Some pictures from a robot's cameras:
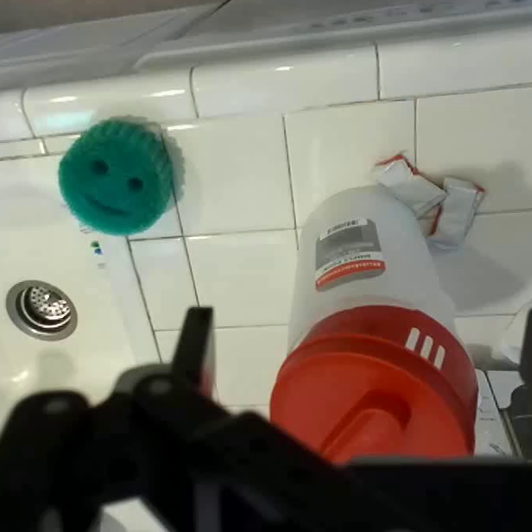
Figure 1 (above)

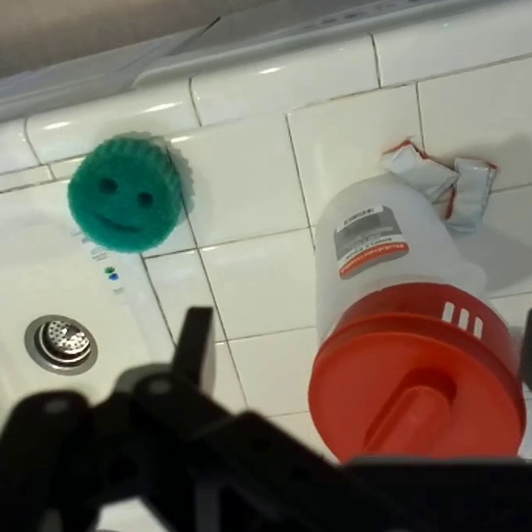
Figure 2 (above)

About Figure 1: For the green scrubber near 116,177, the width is 10.7 centimeters.
